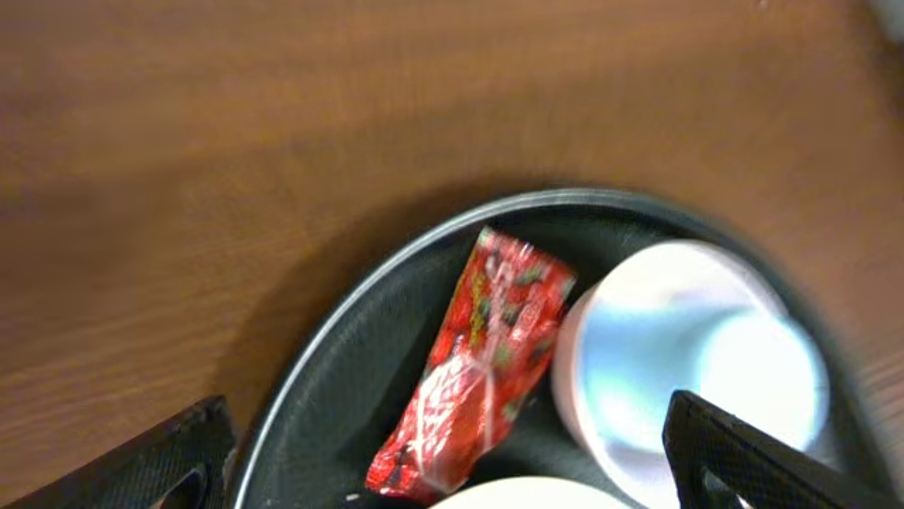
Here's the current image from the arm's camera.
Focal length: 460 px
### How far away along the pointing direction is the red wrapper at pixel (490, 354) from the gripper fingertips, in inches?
4.3 in

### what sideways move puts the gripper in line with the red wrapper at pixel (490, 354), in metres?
Right by 0.019 m

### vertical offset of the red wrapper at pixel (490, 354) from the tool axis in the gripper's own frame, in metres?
Down by 0.070 m

